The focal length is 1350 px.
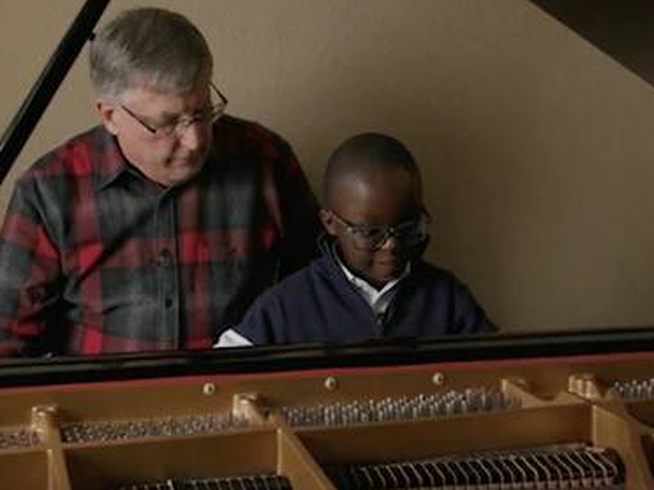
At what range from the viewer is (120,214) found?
94.0 inches

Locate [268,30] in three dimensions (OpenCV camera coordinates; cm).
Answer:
(-12, -43, 271)

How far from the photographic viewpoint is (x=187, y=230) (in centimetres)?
241

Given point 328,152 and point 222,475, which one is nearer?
point 222,475

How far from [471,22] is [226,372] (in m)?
1.49

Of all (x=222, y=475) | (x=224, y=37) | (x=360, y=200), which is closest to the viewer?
(x=222, y=475)

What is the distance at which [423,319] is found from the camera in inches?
88.3

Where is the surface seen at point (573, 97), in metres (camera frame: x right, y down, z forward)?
(0.54, -0.32, 2.91)

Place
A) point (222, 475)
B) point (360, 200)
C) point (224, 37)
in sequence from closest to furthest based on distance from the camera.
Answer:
point (222, 475) → point (360, 200) → point (224, 37)

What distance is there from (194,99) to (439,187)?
78 centimetres

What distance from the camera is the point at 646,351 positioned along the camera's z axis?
1649 millimetres

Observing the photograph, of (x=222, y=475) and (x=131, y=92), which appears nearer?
(x=222, y=475)

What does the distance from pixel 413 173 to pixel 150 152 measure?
0.45 meters

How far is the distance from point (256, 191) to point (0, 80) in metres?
0.56

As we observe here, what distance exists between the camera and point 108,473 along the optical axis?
1.37 metres

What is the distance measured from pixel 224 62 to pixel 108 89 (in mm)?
451

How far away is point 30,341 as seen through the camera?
2375mm

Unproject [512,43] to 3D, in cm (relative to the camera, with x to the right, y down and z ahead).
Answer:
(39, -43, 286)

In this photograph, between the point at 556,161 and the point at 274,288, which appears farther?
the point at 556,161

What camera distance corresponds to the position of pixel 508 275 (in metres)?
2.96

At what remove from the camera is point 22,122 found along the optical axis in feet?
4.29

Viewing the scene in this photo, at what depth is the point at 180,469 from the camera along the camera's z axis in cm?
140

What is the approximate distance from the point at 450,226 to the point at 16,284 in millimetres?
980
